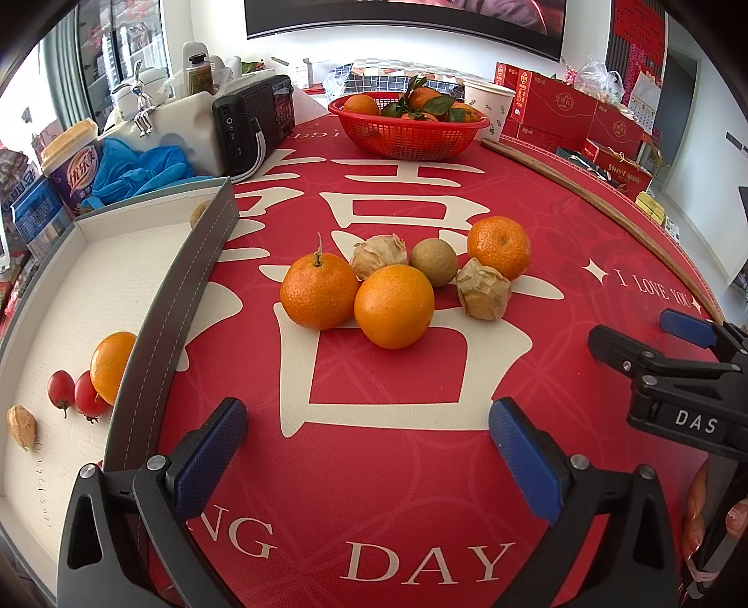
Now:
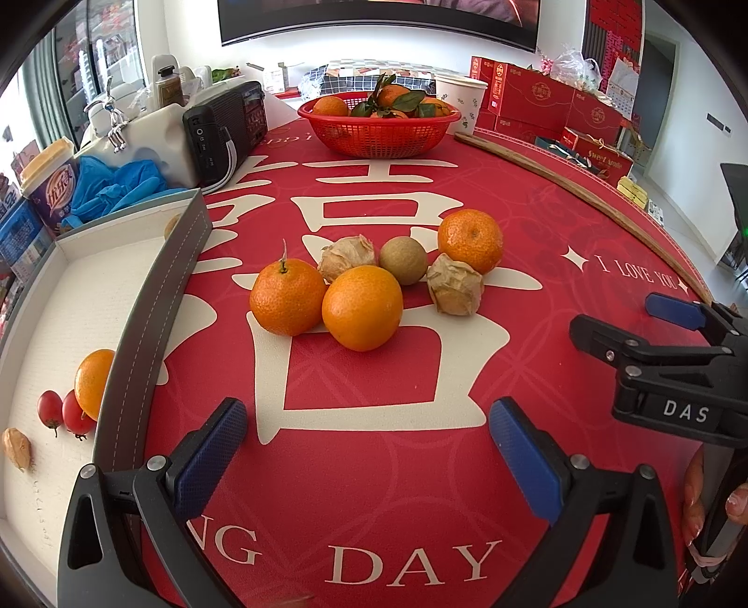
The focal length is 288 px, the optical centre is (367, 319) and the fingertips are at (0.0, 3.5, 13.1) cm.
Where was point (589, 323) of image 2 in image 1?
[608, 334]
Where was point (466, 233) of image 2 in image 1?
[496, 239]
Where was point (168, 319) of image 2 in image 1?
[192, 305]
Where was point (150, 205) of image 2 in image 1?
[176, 190]
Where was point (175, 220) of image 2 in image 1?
[202, 207]
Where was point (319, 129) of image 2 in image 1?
[350, 126]
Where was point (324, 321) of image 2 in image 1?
[356, 317]
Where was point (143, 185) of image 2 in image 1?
[169, 171]
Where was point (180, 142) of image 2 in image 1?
[209, 130]
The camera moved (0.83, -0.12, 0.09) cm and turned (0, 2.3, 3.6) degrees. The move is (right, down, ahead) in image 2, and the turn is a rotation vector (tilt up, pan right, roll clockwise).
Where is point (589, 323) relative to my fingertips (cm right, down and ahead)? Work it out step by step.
Same point in image 1: (608, 334)
Lens distortion: too large to triangulate
Estimated depth ≈ 11.3 cm
Right of the camera ≈ 11.2 cm
Down from the camera ≈ 0.2 cm
Offset = (right, down, depth) − fingertips = (11.2, 0.2, 11.3) − (0.0, 3.5, 13.1) = (11.2, -3.3, -1.8) cm
Is that point where the fingertips would close? no
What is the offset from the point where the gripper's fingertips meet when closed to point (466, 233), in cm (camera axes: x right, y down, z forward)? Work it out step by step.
Same point in image 1: (496, 239)
Lens distortion: too large to triangulate
Estimated depth ≈ 13.6 cm
Right of the camera ≈ 5.1 cm
Down from the camera ≈ -4.4 cm
Offset = (right, down, depth) − fingertips = (5.1, -4.4, 13.6) − (0.0, 3.5, 13.1) = (5.1, -7.9, 0.5) cm
Is that point where the fingertips would close? no
